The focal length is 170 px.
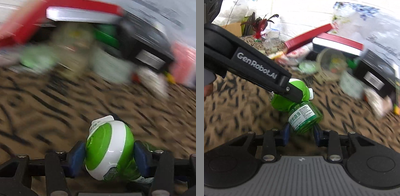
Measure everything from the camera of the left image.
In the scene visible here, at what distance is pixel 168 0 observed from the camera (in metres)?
0.30

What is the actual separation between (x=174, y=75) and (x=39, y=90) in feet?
0.99

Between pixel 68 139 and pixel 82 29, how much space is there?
20.8 centimetres

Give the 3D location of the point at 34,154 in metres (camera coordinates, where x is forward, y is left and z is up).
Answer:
(0.168, 0.069, -0.060)

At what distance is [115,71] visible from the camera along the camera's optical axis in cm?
29.3

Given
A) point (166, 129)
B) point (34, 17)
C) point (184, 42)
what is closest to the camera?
point (34, 17)

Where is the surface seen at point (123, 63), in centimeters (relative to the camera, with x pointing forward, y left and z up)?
(28.6, -4.2, 5.9)

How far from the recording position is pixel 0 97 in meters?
0.20

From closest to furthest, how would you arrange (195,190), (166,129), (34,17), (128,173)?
1. (195,190)
2. (128,173)
3. (34,17)
4. (166,129)

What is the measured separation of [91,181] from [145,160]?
9.1 centimetres

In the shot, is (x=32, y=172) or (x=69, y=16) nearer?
(x=32, y=172)

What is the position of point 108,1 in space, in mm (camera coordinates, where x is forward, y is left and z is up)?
(329, -20, 210)

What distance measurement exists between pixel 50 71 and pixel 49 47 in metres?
0.04

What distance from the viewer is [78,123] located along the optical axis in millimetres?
217

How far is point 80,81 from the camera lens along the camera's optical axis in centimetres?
27.7

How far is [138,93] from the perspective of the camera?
0.30 metres

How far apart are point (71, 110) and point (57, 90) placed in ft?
0.14

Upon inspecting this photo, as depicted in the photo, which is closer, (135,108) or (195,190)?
(195,190)

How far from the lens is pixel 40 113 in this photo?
20.9 centimetres

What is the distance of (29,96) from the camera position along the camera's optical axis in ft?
0.73

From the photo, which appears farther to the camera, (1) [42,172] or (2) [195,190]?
(1) [42,172]

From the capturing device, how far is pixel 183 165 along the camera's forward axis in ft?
0.27

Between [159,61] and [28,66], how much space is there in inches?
8.60
